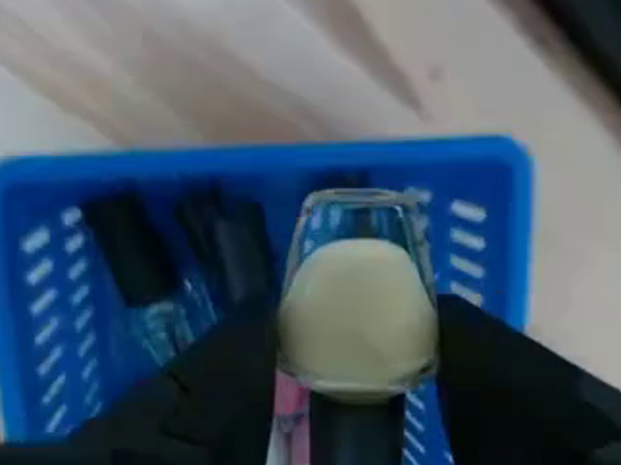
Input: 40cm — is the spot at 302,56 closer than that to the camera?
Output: Yes
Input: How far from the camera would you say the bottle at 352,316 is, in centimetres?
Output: 9
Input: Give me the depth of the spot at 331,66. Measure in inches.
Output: 7
